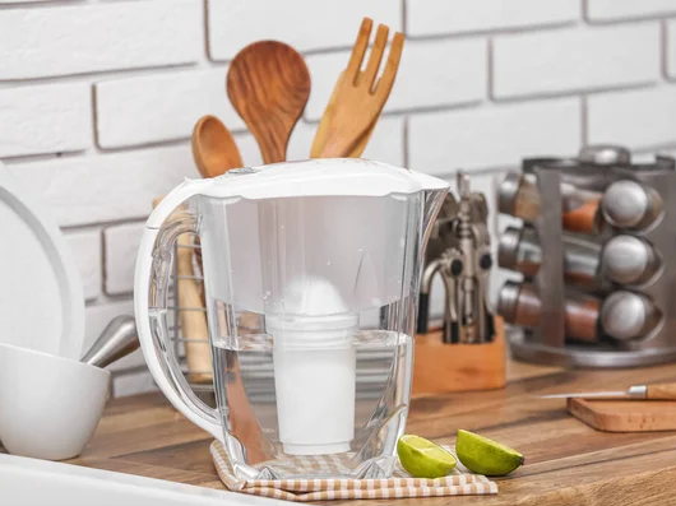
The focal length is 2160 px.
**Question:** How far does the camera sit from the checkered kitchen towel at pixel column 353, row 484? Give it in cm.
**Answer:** It's roughly 169.2 cm from the lens.

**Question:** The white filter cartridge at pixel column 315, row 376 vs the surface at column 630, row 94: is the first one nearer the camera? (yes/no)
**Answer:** Yes

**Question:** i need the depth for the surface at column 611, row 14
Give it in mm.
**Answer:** Close to 2498 mm.

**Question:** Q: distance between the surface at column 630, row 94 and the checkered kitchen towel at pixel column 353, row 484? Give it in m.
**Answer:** It comes to 0.974 m.

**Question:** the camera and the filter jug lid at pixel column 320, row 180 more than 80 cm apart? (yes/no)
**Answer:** Yes

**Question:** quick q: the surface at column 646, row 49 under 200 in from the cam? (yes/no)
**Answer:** Yes

